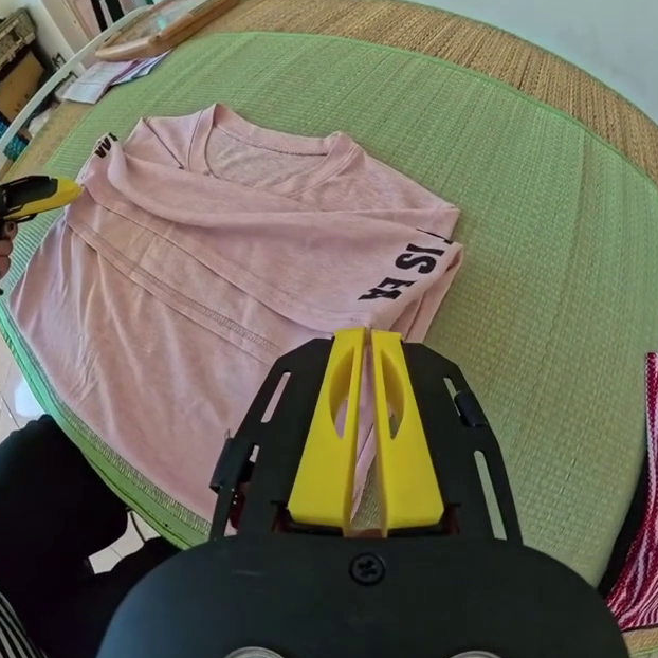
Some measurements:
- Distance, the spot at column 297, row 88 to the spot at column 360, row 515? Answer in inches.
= 20.9
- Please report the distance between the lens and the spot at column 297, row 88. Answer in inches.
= 14.0
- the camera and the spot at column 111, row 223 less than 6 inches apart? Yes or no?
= no
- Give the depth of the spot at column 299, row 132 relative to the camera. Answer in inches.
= 13.0
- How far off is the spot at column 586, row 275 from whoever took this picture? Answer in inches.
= 9.6
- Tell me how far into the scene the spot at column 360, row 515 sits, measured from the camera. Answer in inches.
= 8.6
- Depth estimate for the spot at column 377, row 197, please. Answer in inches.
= 11.3
